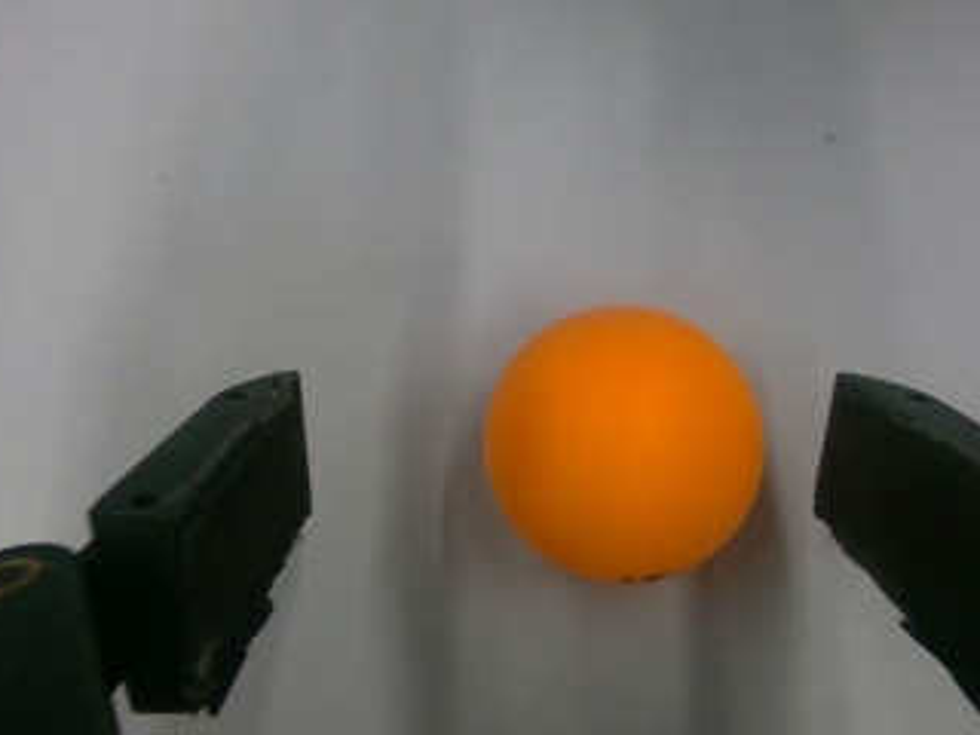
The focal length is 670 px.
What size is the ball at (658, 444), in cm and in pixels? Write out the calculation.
True span ~ 3.9 cm
Edge pixels: (485, 444), (764, 444)
Apparent span = 764 - 485 = 279 px
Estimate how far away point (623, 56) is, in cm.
13.8
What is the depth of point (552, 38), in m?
0.141
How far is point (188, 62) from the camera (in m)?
0.149
